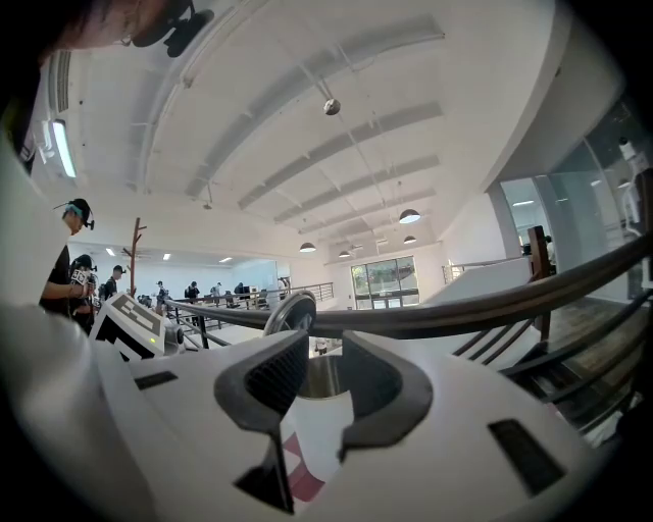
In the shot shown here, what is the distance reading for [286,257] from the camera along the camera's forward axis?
5.74 m

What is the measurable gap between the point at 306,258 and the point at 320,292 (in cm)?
146.0

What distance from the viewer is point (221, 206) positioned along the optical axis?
384.9 centimetres

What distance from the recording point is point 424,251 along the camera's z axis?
518.0 cm

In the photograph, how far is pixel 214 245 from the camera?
3.85 metres

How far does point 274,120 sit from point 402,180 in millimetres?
3650

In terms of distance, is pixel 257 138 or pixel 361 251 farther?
pixel 361 251

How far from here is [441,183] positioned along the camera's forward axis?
351.3cm

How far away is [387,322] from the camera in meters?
0.37

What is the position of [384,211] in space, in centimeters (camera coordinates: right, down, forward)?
(216.9, -168.3, 541.7)

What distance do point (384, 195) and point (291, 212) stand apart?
3222mm

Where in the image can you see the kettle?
(321, 375)

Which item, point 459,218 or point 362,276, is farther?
point 362,276

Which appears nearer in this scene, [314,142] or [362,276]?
[314,142]

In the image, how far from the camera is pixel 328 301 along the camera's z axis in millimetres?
6020

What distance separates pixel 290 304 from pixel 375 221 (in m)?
6.28

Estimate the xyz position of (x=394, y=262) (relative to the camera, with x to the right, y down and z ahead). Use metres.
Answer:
(2.696, 0.243, 5.765)

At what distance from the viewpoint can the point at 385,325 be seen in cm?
36.8
